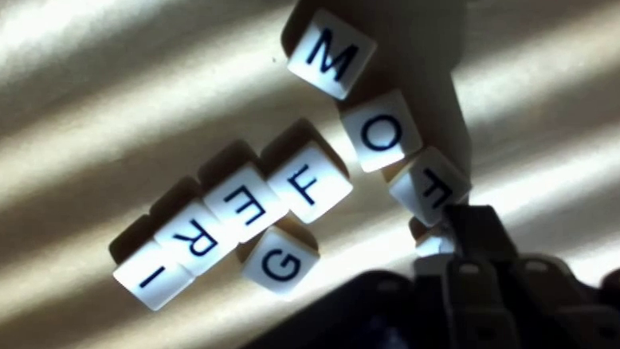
Q1. So how far away from us is pixel (582, 179) in this picture? Answer in a sentence.
A1. Its depth is about 16.8cm.

Q2. depth of pixel (370, 154)
Tell me briefly.
A2. Estimated at 16.5cm.

Q3. So how far away from us is pixel (290, 149) in this picture? Answer in a sentence.
A3. It's roughly 16.9cm from the lens.

Q4. Which of pixel (463, 20) and pixel (204, 277) is the camera farther from? Tell me briefly.
A4. Pixel (204, 277), I'd say.

Q5. Can you tell how far pixel (151, 135) is from the camera? Tell me briefly.
A5. Approximately 17.3cm.

Q6. Distance of pixel (148, 187) from the lens? Tell me briefly.
A6. Roughly 17.8cm from the viewpoint.

Q7. Say how far pixel (582, 179) is from pixel (148, 187). Answer in a sentence.
A7. It comes to 12.9cm.

Q8. Straight-line distance, pixel (151, 135) to pixel (463, 20)? Tell me briefly.
A8. roughly 9.4cm

